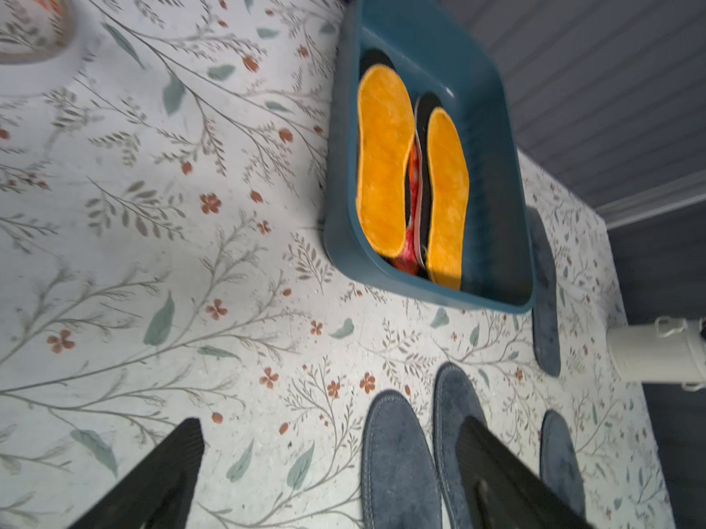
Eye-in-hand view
Of the two ends of the x-interval covering the orange-yellow insole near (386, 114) and the tape roll, which, right or left, is set by the tape roll?
A) left
B) right

A

If the gripper drifted off the orange-yellow insole and ended up over the tape roll, which way did it drift, right or left?
A) right
B) left

B

If a function returns true when its first argument is nearer the camera, does `check(the tape roll, the orange-yellow insole)` return true?
A) no
B) yes

B

